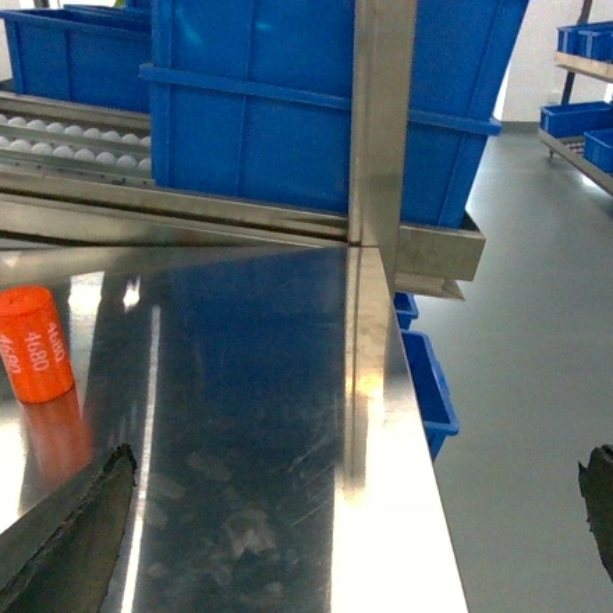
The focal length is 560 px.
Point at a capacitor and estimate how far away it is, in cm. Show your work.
Location: (31, 344)
Edges: (14, 287), (51, 400)
Apparent size = sqrt((51 - 14)**2 + (400 - 287)**2) = 119 px
Physical size ~ 9.4 cm
Depth = focal length * physical size / apparent size = 560 * 9.4 / 119 = 44.2 cm
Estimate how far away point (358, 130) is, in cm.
66.1
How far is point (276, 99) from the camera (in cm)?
73.5
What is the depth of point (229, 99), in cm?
73.9
